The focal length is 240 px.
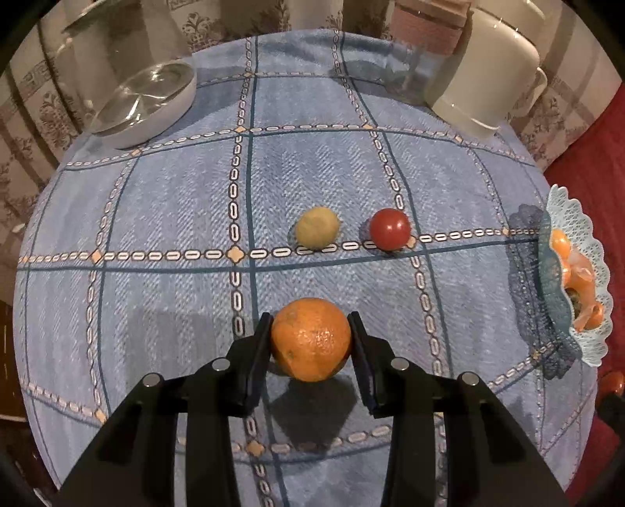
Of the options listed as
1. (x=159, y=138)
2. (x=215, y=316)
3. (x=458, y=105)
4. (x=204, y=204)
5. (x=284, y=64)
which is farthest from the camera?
(x=284, y=64)

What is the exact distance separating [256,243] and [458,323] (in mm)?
160

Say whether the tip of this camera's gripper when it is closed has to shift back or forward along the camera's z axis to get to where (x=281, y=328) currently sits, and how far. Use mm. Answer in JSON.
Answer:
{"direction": "back", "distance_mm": 30}

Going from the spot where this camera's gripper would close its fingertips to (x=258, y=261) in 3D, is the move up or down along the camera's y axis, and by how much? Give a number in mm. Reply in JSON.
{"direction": "up", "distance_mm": 31}

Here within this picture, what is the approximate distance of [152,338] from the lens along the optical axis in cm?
13.0

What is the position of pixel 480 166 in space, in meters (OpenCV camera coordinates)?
(0.198, -0.105, 0.214)

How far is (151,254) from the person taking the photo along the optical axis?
15.1cm

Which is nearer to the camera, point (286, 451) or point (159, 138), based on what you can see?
point (286, 451)

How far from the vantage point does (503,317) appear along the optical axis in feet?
0.500

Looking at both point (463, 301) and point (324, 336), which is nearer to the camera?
point (324, 336)

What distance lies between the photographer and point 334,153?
0.195m

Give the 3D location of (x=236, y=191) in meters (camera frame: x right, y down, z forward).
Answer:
(-0.057, -0.050, 0.174)

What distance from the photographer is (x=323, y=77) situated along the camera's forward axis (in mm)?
257

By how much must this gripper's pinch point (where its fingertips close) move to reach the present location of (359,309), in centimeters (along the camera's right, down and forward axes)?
(3.2, -0.1, 2.1)

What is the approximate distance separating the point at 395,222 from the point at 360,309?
0.203ft

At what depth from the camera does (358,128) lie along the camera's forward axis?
21.3 centimetres

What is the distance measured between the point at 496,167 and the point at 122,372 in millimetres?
430

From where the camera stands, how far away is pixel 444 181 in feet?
0.645

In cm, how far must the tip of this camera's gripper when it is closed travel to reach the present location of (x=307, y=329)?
3.3

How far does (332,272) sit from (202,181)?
12.8 centimetres

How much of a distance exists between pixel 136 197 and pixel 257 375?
0.186 m

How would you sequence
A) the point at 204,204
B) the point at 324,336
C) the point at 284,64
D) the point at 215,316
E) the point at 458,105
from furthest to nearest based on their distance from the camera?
1. the point at 284,64
2. the point at 458,105
3. the point at 204,204
4. the point at 215,316
5. the point at 324,336

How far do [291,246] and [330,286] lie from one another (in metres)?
0.038

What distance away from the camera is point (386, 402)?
0.211 feet

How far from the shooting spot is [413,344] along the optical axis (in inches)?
5.66

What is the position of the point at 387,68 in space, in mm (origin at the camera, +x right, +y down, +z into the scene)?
(116, -281, 263)

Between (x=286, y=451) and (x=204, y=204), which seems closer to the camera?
(x=286, y=451)
